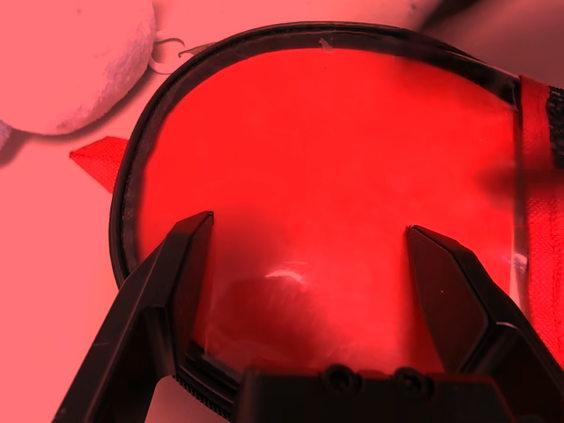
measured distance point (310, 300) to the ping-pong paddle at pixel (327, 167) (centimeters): 6
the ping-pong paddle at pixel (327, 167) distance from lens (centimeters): 15
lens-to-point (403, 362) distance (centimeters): 12
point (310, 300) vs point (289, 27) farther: point (289, 27)
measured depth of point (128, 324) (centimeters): 7
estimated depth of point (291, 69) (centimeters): 17
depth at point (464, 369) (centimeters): 9
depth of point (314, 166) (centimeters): 15
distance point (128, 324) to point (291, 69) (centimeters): 14
